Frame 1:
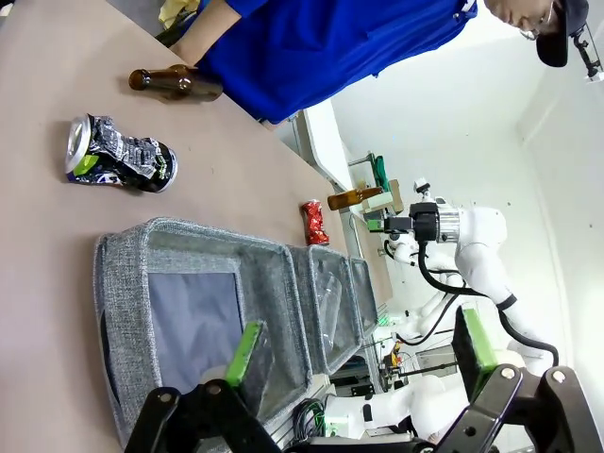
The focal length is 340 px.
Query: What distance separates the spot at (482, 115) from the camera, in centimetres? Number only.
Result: 298.4
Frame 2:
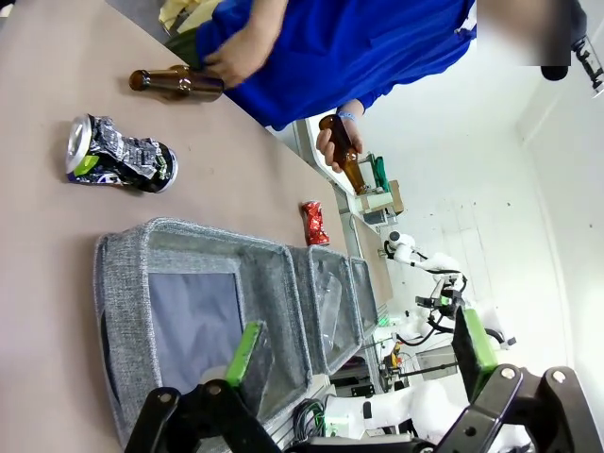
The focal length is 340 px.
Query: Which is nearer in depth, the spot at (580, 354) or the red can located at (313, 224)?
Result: red can located at (313, 224)
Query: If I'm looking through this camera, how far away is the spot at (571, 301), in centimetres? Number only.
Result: 267.3
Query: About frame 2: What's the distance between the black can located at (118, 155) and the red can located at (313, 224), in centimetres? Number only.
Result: 62.3
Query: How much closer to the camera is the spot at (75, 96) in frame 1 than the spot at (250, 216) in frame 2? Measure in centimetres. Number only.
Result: 33.0
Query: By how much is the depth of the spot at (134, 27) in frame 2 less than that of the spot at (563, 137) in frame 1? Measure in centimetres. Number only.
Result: 196.1
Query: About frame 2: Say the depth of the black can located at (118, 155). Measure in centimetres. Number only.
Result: 29.1
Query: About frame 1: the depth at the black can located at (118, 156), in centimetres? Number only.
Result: 29.0
